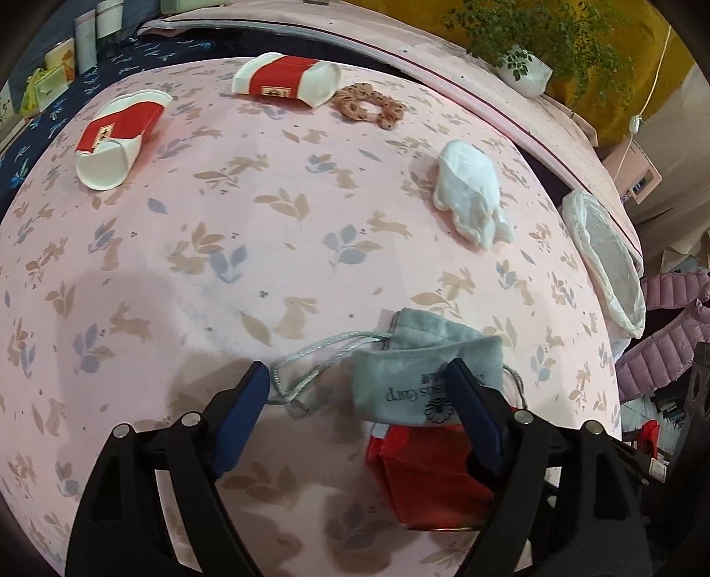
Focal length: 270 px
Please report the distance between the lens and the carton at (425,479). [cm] 10.3 centimetres.
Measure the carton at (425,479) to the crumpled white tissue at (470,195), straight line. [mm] 176 millimetres.
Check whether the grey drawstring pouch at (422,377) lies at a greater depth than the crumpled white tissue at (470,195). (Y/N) N.
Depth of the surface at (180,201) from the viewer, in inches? 5.5 inches.
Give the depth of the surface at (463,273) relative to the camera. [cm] 17.3 centimetres.
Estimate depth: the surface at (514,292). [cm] 18.2 centimetres.
